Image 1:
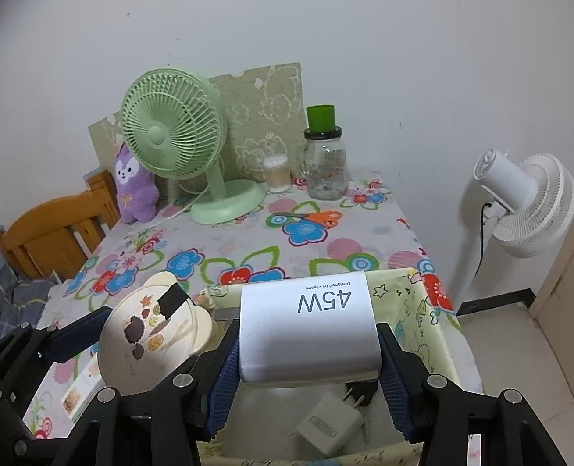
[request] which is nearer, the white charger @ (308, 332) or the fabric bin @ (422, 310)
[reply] white charger
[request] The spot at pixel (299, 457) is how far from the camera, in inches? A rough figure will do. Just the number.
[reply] 7
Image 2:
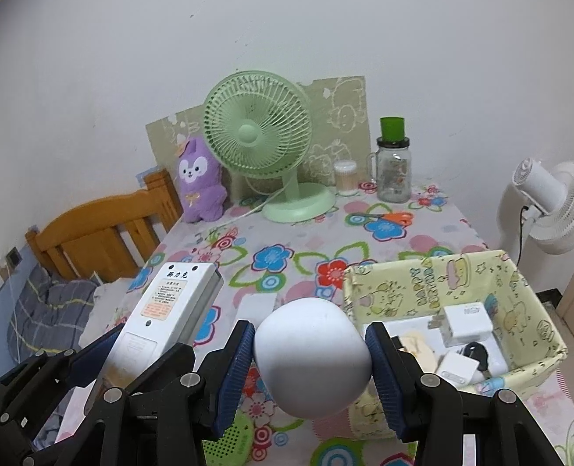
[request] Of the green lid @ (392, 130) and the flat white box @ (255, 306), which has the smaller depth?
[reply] flat white box
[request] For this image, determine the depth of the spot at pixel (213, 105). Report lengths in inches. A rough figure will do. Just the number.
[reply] 18
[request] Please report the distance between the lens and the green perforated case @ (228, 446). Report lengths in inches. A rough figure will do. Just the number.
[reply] 8
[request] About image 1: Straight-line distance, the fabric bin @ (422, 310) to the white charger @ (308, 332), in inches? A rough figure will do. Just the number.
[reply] 5
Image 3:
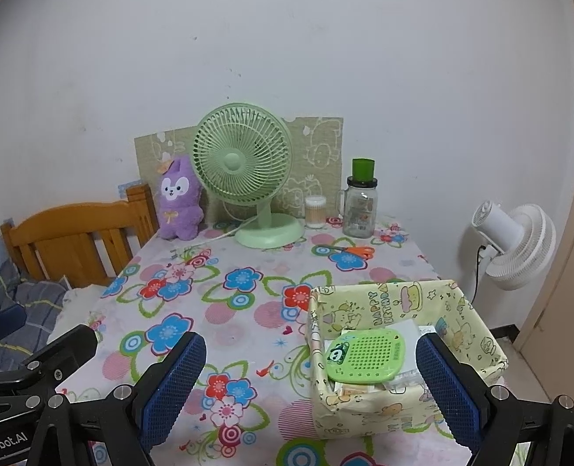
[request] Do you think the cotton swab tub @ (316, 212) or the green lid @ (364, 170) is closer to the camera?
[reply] green lid
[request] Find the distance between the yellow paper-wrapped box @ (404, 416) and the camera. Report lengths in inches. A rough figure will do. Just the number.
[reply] 7
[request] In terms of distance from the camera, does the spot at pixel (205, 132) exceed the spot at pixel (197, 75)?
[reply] Nope
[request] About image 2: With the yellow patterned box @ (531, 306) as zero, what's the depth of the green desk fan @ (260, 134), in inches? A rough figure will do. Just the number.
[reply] 11
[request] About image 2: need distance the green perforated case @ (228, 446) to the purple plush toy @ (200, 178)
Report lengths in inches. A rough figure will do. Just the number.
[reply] 22
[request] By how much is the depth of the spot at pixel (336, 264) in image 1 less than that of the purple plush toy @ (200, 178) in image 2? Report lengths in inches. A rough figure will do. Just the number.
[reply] 10
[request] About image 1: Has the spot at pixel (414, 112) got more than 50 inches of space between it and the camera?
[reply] Nope
